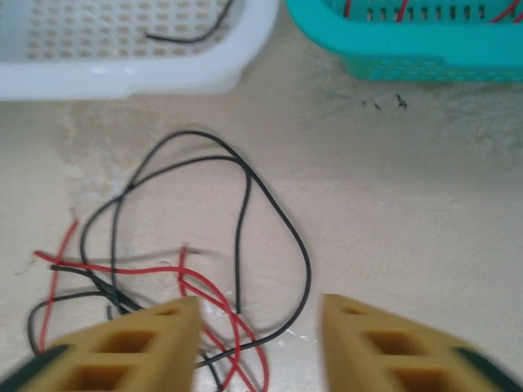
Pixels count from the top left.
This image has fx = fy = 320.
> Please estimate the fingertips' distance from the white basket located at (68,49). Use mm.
approx. 268 mm
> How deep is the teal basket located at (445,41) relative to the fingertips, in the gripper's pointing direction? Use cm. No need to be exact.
approx. 6 cm
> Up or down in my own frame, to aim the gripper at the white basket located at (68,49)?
up
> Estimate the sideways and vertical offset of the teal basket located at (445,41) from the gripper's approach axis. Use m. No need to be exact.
0.07 m right / 0.07 m up
